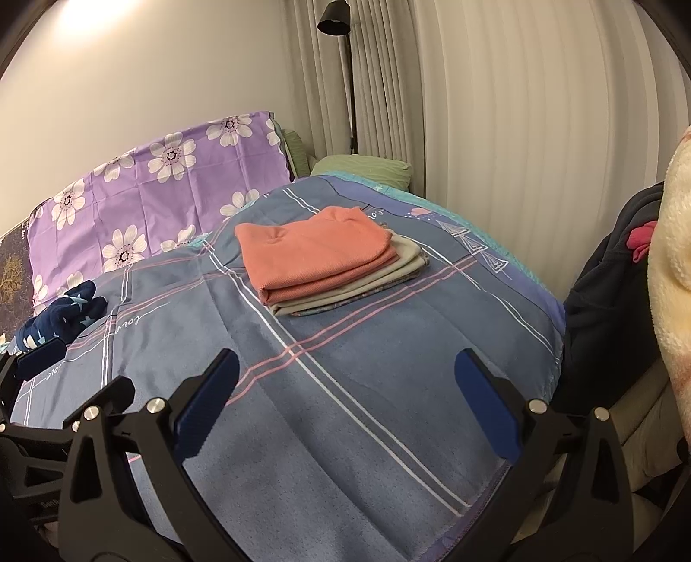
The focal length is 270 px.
Input: The spot at (x=531, y=203) vs the spot at (x=391, y=273): how much deeper into the scene is the first? Use centimeters. Roughly is fine. Say it as you would aloud.
Output: Thirty-two centimetres
Input: Estimate the distance from the camera to the spot at (x=524, y=410). Use centimeters. Roughly is fine. Say it as you would aloud.
Output: Six centimetres
Input: Judging from the image, how far is the spot at (x=524, y=410) from the spot at (x=391, y=273)? Use centimeters. Roughly is fine. Say it as you would aloud.
Output: Thirty-one centimetres
Input: Judge whether the spot at (x=462, y=419) lies more than 48 centimetres away from the camera. True or false?
Output: False
